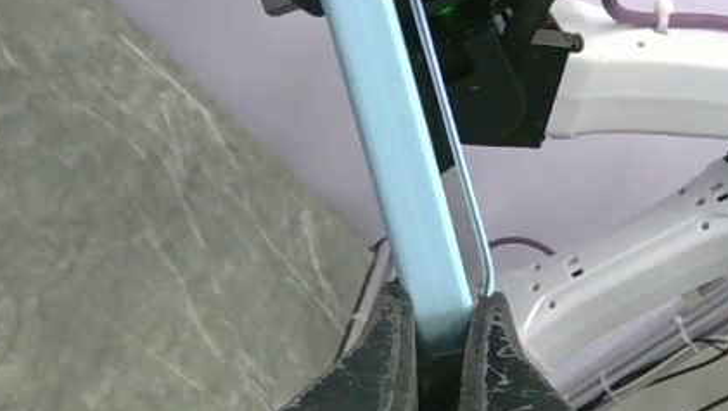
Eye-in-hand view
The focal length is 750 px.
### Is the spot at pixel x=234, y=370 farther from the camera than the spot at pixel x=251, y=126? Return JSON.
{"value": false}

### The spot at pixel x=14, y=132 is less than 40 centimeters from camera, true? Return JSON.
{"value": false}

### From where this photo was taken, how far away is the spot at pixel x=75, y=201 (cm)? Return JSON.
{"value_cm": 52.3}

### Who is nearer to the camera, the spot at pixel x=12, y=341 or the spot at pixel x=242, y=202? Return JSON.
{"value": "spot at pixel x=12, y=341"}

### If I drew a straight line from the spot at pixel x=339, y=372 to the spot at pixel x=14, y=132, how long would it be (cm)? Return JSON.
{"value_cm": 48.2}

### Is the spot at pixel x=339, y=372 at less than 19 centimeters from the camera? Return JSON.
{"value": true}

